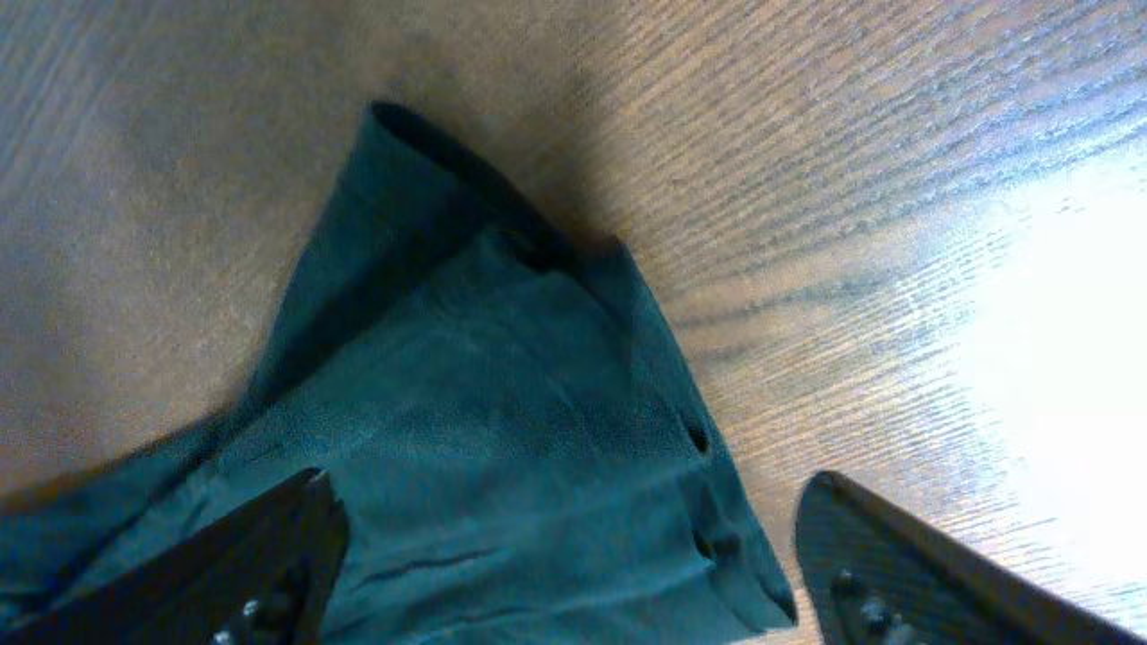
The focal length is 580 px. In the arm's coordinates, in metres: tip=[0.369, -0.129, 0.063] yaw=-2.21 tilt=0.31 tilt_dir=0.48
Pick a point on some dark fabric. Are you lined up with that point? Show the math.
Dark fabric: at (472, 378)
Spot straight below the gripper: (634, 391)
Offset right in the image ≈ -0.046 m
Offset up in the image ≈ -0.002 m
Image right, in the arm's axes = (cos(yaw), sin(yaw)) = (cos(-2.21), sin(-2.21)) = (-0.597, -0.803)
Image up, in the arm's axes = (-sin(yaw), cos(yaw)) = (0.803, -0.597)
Move = offset right × image right + offset up × image up = -0.046 × (-0.597, -0.803) + (-0.002) × (0.803, -0.597) = (0.026, 0.038) m
New position = tip + move = (0.369, -0.129) + (0.026, 0.038) = (0.395, -0.091) m
Length of the move = √(0.026² + 0.038²) = 0.046 m
Lined up (within 0.02 m)? 0.046 ≥ 0.02, so no
